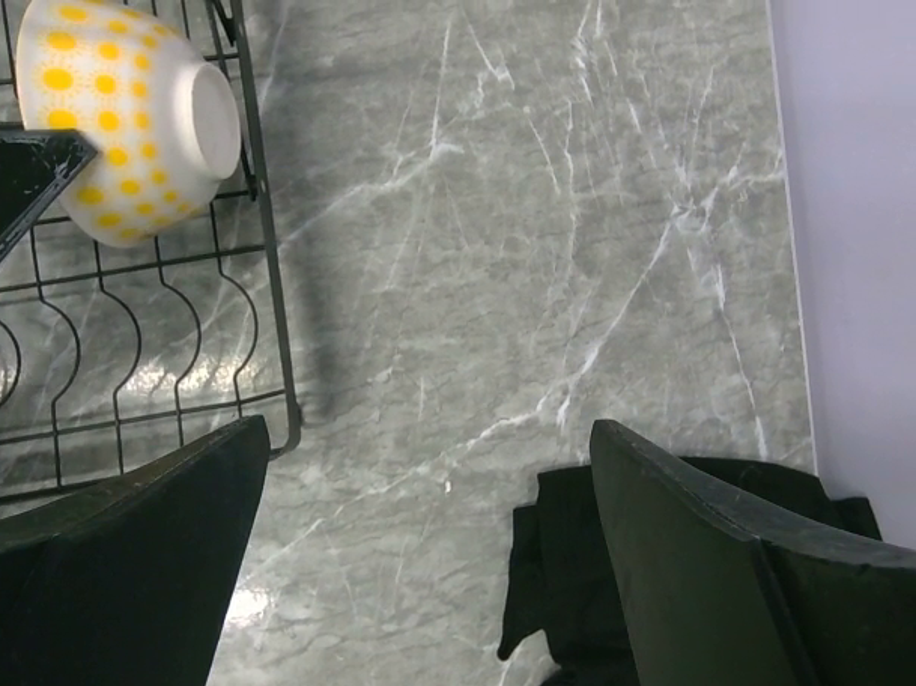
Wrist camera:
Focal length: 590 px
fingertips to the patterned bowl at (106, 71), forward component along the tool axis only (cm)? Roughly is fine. 16 centimetres.
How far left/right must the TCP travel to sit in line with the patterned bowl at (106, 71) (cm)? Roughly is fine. Left by 14 centimetres.
